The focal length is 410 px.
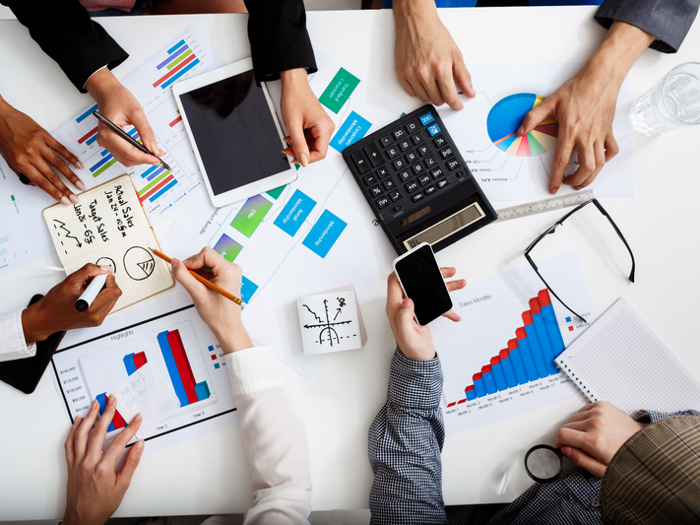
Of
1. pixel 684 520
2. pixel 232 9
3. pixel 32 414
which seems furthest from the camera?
pixel 232 9

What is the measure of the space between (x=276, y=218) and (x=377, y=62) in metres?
0.43

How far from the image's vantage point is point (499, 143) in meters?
0.96

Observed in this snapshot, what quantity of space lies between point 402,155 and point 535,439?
69 centimetres

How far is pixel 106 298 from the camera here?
2.73 feet

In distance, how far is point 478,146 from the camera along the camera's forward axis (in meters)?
0.95

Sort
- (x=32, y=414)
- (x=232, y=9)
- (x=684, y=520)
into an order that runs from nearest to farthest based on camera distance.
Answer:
1. (x=684, y=520)
2. (x=32, y=414)
3. (x=232, y=9)

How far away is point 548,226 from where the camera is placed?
96 cm

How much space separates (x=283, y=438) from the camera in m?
0.84

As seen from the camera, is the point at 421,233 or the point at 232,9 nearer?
the point at 421,233

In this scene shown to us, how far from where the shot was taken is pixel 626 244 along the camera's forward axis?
0.95 m

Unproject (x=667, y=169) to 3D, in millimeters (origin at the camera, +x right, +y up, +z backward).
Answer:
(723, 212, -973)

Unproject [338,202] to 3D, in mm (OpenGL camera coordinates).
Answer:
(-28, 136, -932)

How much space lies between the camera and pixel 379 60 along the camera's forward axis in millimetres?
964

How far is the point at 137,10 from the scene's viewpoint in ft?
3.98

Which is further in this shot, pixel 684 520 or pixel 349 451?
pixel 349 451

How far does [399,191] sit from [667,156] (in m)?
0.63

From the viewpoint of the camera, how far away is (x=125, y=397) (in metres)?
0.89

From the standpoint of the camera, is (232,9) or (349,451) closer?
(349,451)

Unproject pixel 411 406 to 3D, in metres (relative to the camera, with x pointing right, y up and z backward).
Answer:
(0.12, -0.29, -0.84)

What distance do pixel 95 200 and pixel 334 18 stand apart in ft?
2.27

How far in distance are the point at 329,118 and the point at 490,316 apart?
0.57m

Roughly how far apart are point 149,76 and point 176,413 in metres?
0.76
